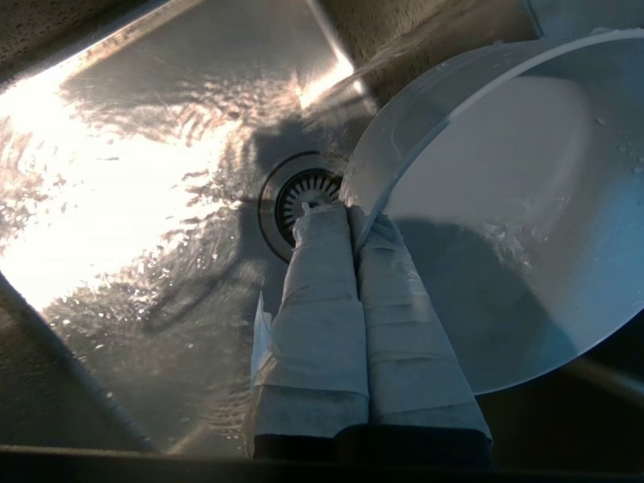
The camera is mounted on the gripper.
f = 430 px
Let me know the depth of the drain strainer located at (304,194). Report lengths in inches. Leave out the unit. 17
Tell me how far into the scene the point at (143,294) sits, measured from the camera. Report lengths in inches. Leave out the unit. 16
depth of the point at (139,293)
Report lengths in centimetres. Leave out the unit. 40
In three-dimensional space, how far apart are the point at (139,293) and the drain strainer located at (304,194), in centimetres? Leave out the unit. 19
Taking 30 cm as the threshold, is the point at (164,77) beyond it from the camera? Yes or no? Yes
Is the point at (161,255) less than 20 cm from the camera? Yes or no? No
